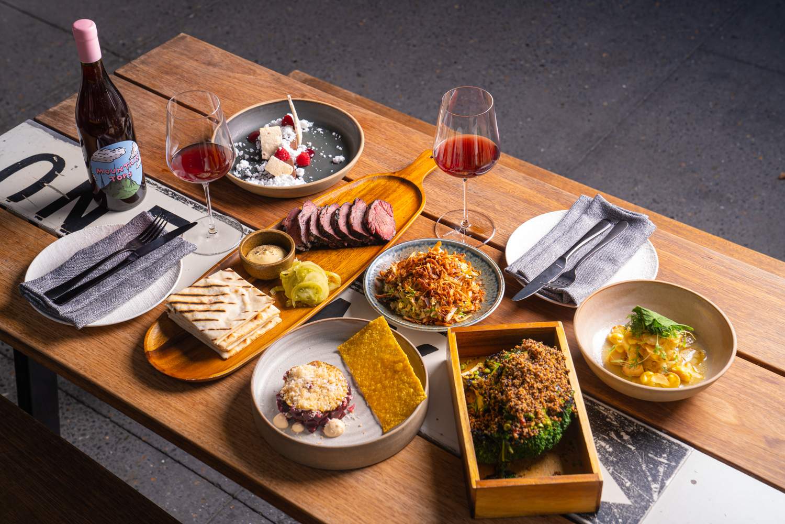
Estimate depth: the wooden serving box. Tell me briefly.
Roughly 1.17 m.
Along the viewing direction, how far away is the grey linen napkin @ (113, 283)? Tell me briefly.
1.34 m from the camera.
how far away is the wooden serving box @ (541, 473) from the wine bottle @ (105, 129)
Answer in a sentence.
They're about 0.70 m apart.
please estimate depth for the wine glass @ (202, 163)
Tell me briefly.
Estimated at 1.36 m.
How far away from the viewer does the spot at (562, 286) sit? Tell me briefly.
Looks like 1.33 m.
Could you estimate how far the wine bottle is from the camera? Answer in a sentence.
It's about 1.41 m away.
Estimate how far from the lens the wooden serving paddle is. Answer in a sentence.
It's about 1.40 m away.
